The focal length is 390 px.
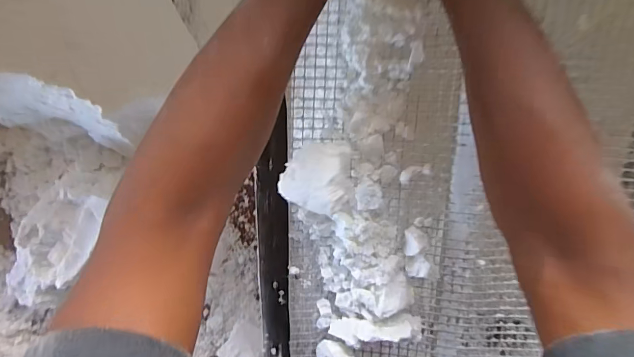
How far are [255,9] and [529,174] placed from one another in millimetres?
220

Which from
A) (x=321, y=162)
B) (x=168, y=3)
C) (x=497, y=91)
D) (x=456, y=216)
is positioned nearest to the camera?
(x=497, y=91)

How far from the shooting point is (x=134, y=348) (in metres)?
0.191

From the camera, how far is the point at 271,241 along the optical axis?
414 millimetres

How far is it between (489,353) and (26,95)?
657mm

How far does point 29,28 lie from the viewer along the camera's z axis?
467mm

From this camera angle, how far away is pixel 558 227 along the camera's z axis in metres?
0.251

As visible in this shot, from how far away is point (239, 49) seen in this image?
26.5 centimetres

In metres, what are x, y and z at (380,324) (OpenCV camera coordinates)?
(0.068, 0.157, 0.421)

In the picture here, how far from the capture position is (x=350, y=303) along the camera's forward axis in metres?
0.428

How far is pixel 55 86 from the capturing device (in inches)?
19.00

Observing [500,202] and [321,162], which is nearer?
[500,202]

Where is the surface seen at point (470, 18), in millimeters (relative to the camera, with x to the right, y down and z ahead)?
(113, -118, 288)

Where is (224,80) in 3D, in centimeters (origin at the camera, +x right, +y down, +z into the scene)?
(-6.1, -6.4, 25.7)

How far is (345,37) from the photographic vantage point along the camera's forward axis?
36.5 centimetres

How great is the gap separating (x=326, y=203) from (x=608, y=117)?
1.174 ft

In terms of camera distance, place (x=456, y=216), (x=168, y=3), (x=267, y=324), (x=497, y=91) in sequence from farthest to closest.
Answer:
(x=168, y=3), (x=267, y=324), (x=456, y=216), (x=497, y=91)

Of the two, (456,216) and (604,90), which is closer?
(456,216)

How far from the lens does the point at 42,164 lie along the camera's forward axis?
2.110 feet

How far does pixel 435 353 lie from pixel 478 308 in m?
0.075

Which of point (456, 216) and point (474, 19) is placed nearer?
point (474, 19)

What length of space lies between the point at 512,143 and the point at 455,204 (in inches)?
5.26

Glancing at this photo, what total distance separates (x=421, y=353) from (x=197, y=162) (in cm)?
35.2
